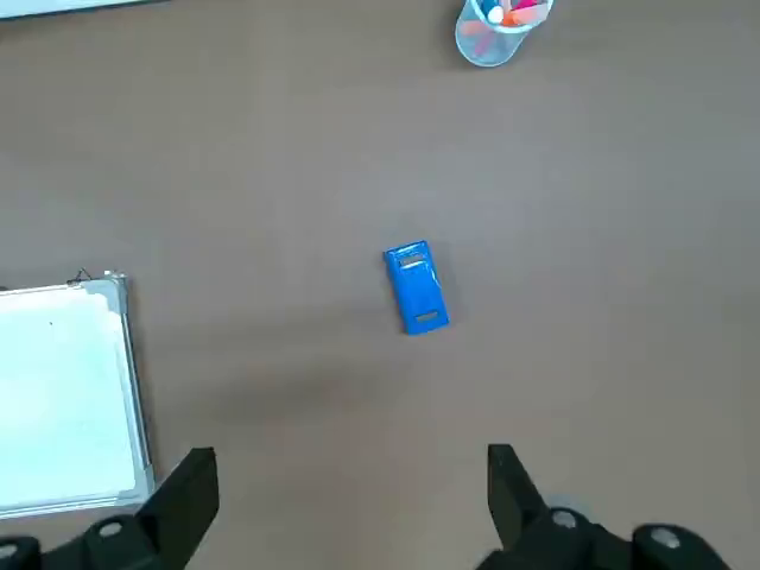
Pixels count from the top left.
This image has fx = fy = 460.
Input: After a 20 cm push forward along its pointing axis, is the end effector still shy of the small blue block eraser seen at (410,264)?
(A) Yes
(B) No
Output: A
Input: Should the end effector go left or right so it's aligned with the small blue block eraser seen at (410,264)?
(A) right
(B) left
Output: A
